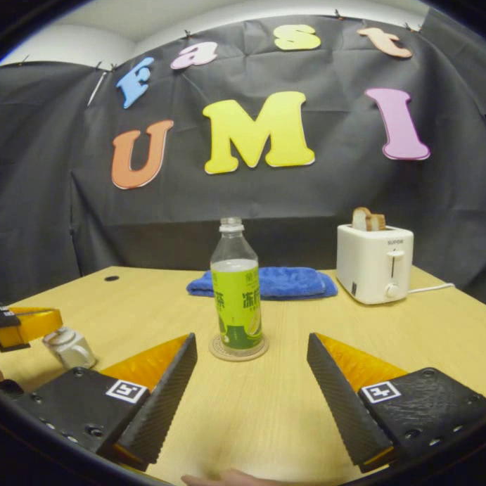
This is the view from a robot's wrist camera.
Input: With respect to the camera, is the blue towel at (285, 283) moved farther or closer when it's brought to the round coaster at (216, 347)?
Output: closer
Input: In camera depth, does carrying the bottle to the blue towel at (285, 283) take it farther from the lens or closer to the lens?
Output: farther
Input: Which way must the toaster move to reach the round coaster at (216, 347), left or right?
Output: left
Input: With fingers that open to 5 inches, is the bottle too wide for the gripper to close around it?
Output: no
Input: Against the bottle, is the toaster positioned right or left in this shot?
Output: right
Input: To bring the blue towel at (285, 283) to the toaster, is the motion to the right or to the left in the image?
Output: right
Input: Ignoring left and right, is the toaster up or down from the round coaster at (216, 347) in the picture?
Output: up
